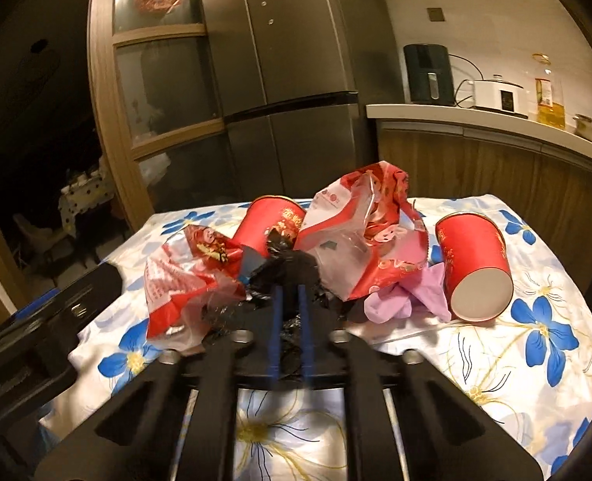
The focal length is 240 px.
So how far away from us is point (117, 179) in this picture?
about 783 millimeters
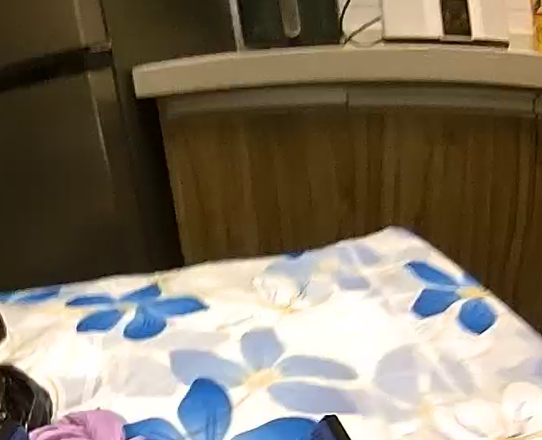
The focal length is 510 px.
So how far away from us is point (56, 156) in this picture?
about 754 millimeters
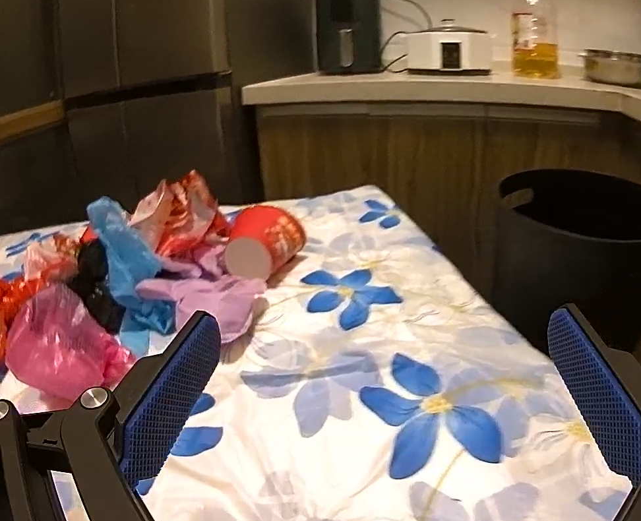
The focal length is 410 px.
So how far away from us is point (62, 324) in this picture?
about 249 millimeters
